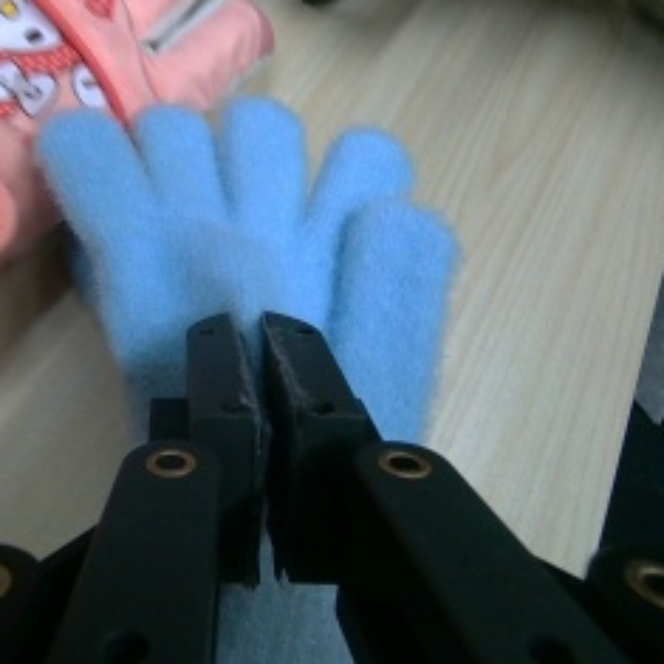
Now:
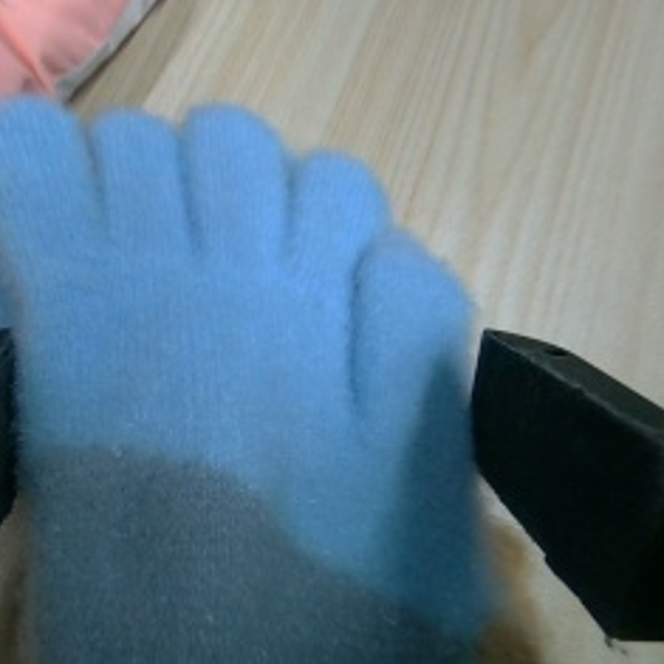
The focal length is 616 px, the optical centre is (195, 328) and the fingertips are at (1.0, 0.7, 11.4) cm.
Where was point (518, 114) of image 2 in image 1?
[483, 214]
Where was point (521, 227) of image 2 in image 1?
[471, 294]
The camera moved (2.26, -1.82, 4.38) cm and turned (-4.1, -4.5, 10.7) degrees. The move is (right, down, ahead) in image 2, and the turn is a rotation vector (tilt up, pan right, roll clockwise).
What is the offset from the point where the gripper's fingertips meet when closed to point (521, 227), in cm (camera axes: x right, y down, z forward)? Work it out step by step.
In image 1: (471, 294)
Lens distortion: small
Corrected for the turn = (471, 294) rotated by (4.1, 4.5, -10.7) degrees = (518, 190)
Parallax in y = 190 - 227 = -37 px
Pixels from centre = 190 - 328 = -138 px
Depth = (focal length * move down - pixels from centre * move ahead) / parallax = (616 * (-1.82) - (-138) * 4.38) / (-37) = (-1121.12 - (-604.44)) / (-37) = -516.68 / (-37) = 14.0 cm
Right of the camera = (x - centre x) * depth / focal length = (521 - 195) * 14.0 / 616 = 7.4 cm
Down from the camera = (y - centre y) * depth / focal length = (227 - 328) * 14.0 / 616 = -2.3 cm
From the fingertips = (right, down, depth) - fingertips = (7.4, -2.3, 14.0) - (1.0, 0.7, 11.4) = (6.4, -3.0, 2.6) cm
Would the fingertips close on that exact spot? no
